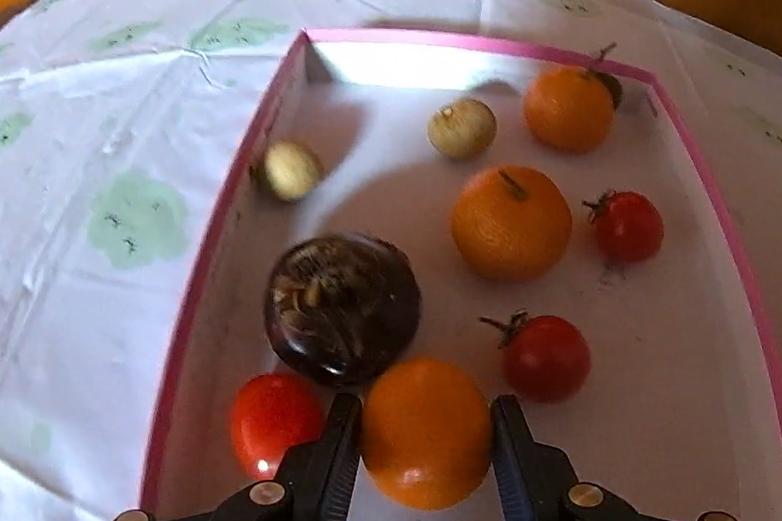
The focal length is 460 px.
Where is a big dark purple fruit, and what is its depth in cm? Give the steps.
Position in the image: (343, 307)
Edges: (265, 291), (417, 328)
Apparent size = sqrt((417 - 265)^2 + (328 - 291)^2) = 156 px
Real size: about 4.5 cm
Depth = focal length * real size / apparent size = 460 * 4.5 / 156 = 13.3 cm
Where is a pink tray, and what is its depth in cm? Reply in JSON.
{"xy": [747, 289], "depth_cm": 13.9}
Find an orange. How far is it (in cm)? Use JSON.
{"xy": [425, 434], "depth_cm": 9.7}
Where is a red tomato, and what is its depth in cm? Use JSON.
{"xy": [275, 423], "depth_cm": 10.5}
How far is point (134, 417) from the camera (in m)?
0.127
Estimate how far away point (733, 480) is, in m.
0.128
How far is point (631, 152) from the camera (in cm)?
20.9
